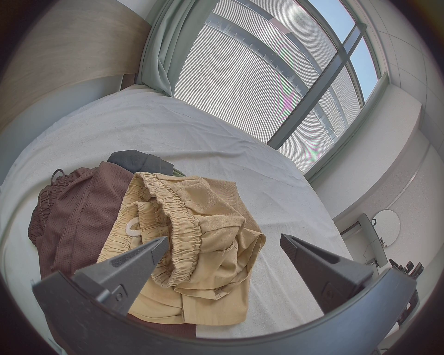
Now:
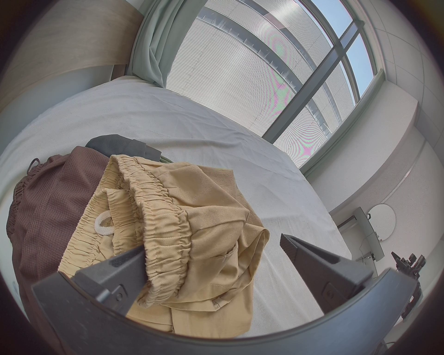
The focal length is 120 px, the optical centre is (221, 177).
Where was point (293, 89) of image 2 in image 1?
[299, 93]
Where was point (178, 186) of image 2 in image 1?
[192, 199]
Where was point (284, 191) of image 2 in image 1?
[285, 198]
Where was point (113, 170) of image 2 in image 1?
[137, 184]
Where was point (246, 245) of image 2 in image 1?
[245, 246]
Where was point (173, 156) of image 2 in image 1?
[183, 168]
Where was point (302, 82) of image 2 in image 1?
[307, 86]
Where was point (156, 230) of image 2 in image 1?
[180, 231]
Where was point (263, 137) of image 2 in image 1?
[269, 143]
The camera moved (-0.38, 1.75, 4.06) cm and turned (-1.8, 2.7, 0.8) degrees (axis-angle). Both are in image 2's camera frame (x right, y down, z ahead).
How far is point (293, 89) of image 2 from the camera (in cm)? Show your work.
Same point in image 1: (299, 93)
Lens distortion: too large to triangulate
Depth ~ 102.5 cm
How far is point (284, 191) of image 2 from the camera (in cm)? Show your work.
Same point in image 1: (285, 198)
Lens distortion: too large to triangulate
Depth ~ 54.6 cm
